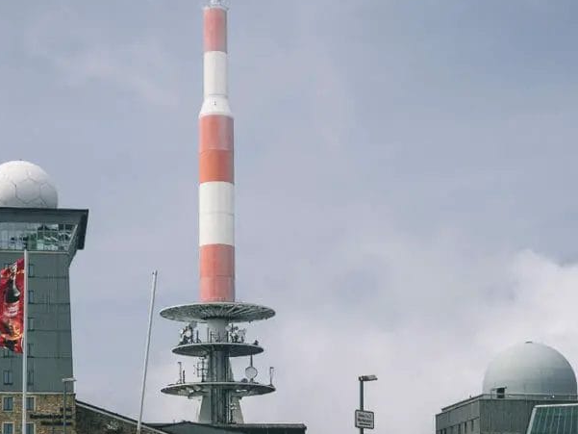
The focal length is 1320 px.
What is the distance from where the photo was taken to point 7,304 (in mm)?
56265

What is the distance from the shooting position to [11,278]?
55989mm

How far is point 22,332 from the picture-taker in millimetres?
55123

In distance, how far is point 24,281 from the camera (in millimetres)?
54952
